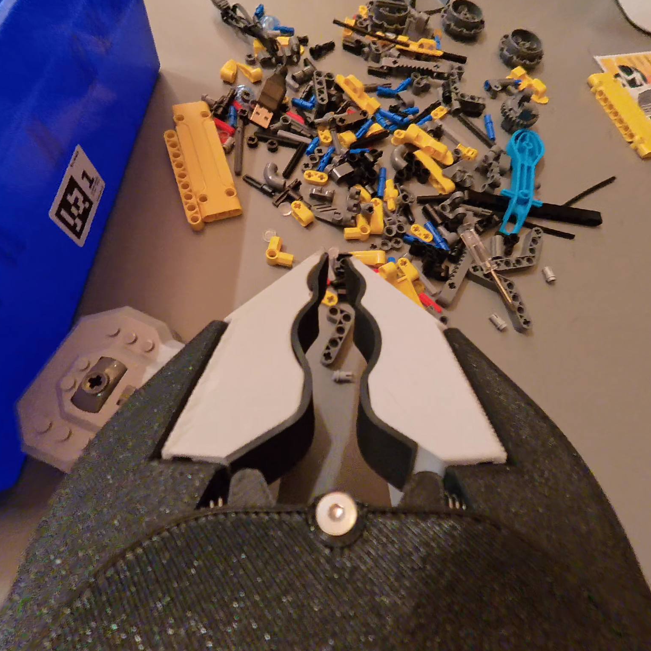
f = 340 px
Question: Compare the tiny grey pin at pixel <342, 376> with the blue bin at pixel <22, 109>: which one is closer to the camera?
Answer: blue bin

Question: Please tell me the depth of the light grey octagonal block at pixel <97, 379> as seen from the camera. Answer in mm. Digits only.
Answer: 141

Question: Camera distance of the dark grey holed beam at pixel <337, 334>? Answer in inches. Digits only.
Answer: 7.3

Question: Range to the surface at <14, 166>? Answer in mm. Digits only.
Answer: 124

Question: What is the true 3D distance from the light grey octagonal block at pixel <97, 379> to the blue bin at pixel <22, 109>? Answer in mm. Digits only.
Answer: 101

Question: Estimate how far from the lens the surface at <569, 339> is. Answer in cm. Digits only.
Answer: 20.5

